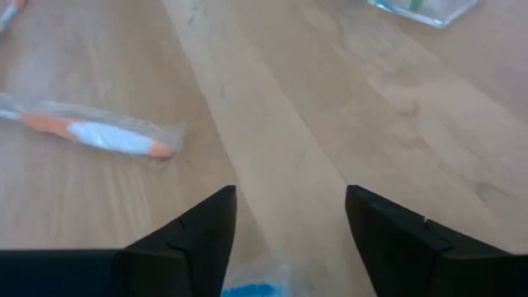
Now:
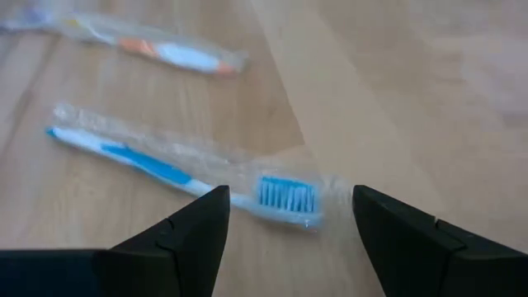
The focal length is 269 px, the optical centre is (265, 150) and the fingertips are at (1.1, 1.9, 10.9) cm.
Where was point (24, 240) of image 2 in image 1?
out of view
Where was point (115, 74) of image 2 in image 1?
[23, 162]
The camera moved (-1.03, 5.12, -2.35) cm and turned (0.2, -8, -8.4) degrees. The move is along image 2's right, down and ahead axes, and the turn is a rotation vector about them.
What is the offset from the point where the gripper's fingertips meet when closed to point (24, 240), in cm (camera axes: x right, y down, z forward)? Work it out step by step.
In image 1: out of view, so can't triangulate
Estimated depth ~ 14.1 cm
Right of the camera ~ -12.8 cm
Down from the camera ~ 4.8 cm
Offset = (right, down, depth) - fingertips = (-12.8, 4.8, 14.1) - (1.1, 1.9, 10.9) = (-13.9, 2.9, 3.2) cm
Between the fingers? no
